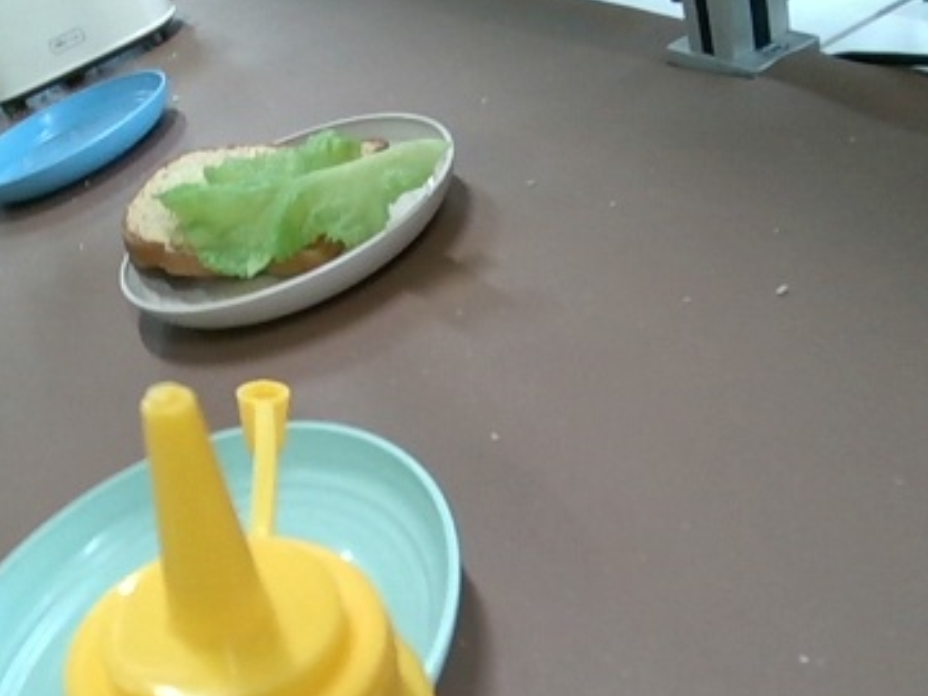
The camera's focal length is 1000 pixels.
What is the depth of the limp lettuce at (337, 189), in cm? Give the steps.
True size ≈ 14.3 cm
Opposite edges: (183, 235), (440, 159)
Size in the image = √((440 - 183)² + (235 - 159)²) = 268 px
Depth = focal length · true size / size in the image = 1000 · 14.3 / 268 = 53.4 cm
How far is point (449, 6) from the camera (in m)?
0.801
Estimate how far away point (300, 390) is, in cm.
45.5
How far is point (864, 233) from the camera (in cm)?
39.1
